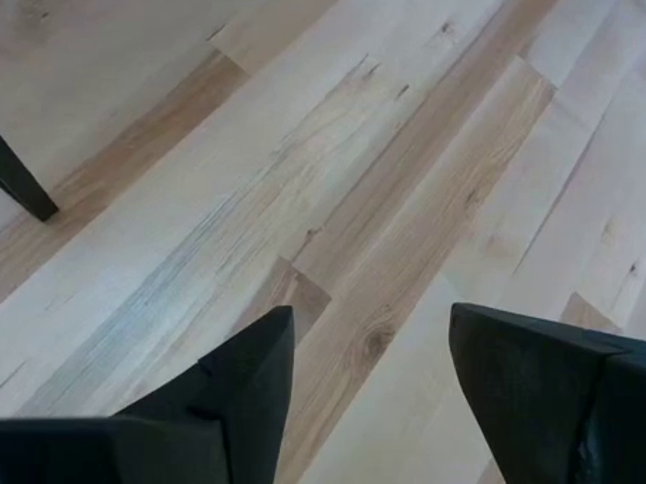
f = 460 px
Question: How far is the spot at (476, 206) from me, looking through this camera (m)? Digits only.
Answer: 0.320

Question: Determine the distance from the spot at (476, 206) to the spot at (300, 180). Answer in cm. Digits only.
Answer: 12.5

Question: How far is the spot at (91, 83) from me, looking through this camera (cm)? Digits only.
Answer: 27.9

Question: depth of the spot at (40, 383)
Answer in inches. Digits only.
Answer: 8.8

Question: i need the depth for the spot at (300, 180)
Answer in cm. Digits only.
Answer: 29.4

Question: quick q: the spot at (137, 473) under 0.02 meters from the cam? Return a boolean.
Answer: false

